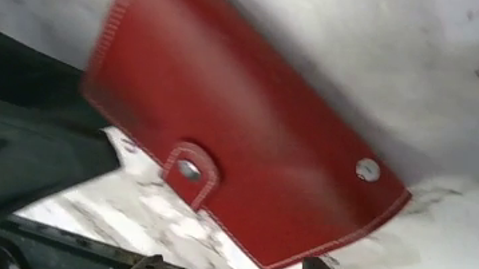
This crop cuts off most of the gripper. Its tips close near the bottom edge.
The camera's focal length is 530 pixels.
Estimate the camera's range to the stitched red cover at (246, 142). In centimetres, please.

16.5 centimetres

